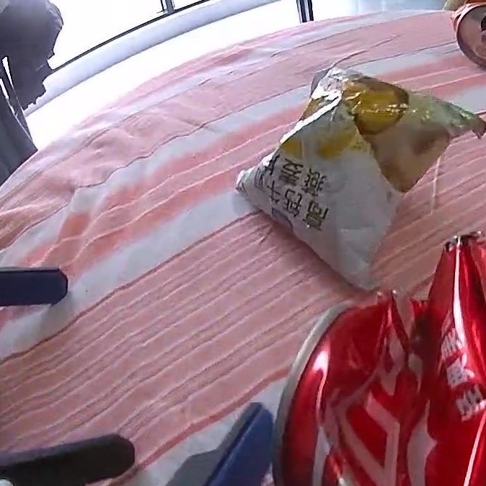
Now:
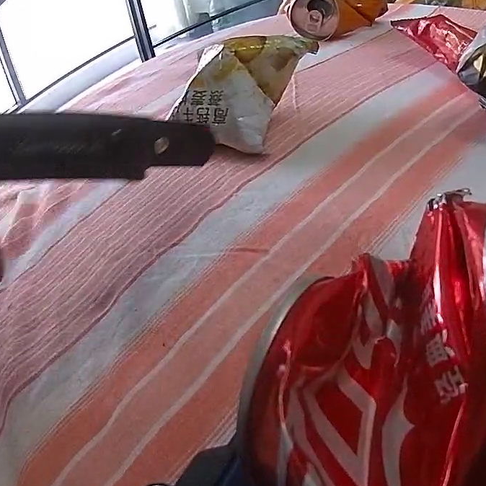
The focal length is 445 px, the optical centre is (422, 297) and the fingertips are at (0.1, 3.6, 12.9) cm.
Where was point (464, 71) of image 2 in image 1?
out of view
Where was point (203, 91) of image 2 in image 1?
[299, 166]
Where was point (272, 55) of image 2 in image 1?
[414, 129]
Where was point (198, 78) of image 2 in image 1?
[295, 141]
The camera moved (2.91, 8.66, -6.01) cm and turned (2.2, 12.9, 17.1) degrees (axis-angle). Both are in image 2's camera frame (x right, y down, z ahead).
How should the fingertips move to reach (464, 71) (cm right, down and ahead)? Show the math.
Match in image 1: out of view, so can't triangulate
Estimated depth ~ 20.0 cm
Right of the camera ~ 2.0 cm
Down from the camera ~ -11.3 cm
Offset = (right, down, depth) - fingertips = (2.0, -11.3, 20.0) - (0.1, 3.6, 12.9) = (1.9, -14.9, 7.1) cm
Is that point where the fingertips would close? no
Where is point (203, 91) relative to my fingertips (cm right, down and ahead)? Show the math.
Match in image 1: (299, 166)
Lens distortion: too large to triangulate
Estimated depth ~ 19.6 cm
Right of the camera ~ -11.6 cm
Down from the camera ~ -10.9 cm
Offset = (right, down, depth) - fingertips = (-11.6, -10.9, 19.6) - (0.1, 3.6, 12.9) = (-11.7, -14.5, 6.7) cm
Is that point where the fingertips would close? no
